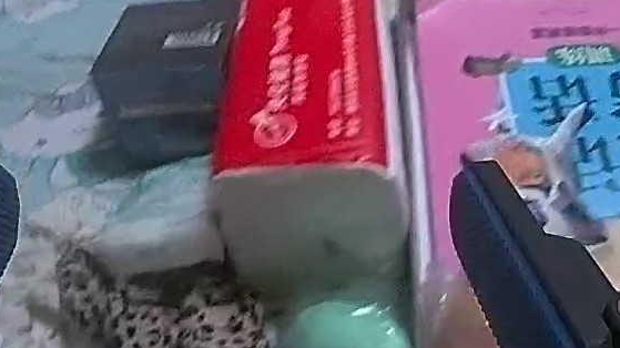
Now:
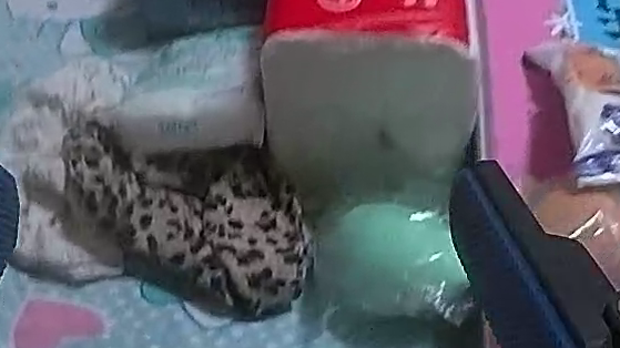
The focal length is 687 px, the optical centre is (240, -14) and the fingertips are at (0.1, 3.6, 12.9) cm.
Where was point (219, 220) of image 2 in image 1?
[193, 326]
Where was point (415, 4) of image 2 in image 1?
[339, 136]
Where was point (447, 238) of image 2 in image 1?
[386, 324]
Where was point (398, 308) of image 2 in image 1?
out of view
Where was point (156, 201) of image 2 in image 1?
[139, 314]
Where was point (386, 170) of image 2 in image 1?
[334, 273]
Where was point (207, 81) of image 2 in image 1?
[172, 211]
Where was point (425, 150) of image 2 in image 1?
[366, 253]
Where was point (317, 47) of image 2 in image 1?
[259, 179]
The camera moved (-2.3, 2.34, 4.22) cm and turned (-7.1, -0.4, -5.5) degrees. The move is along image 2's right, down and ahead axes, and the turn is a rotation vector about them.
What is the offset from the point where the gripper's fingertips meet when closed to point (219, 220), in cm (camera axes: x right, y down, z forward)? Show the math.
In image 1: (193, 326)
Lens distortion: too large to triangulate
Depth by eye ≈ 24.7 cm
Right of the camera ≈ -0.8 cm
Down from the camera ≈ 8.8 cm
From the fingertips = (right, down, depth) − fingertips = (-0.8, 8.8, 24.7) − (0.1, 3.6, 12.9) = (-0.9, 5.2, 11.8) cm
Between the fingers? no
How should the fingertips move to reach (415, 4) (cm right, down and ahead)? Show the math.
In image 1: (339, 136)
Lens distortion: small
Without the rotation = (339, 136) rotated by (7.1, 0.4, 5.5) degrees = (331, 58)
Shift in x = 331 − 415 = -84 px
Pixels from centre = 331 − 240 = 91 px
Depth = (focal length × move right − pixels from centre × move ahead) ÷ shift = (687 × (-2.3) − 91 × 4.22) ÷ (-84) = (-1580.1 − 384.02) ÷ (-84) = -1964.12 ÷ (-84) = 23.4 cm
Right of the camera ≈ 6.1 cm
Down from the camera ≈ 0.6 cm
From the fingertips = (right, down, depth) − fingertips = (6.1, 0.6, 23.4) − (0.1, 3.6, 12.9) = (6.0, -3.0, 10.5) cm
Between the fingers? no
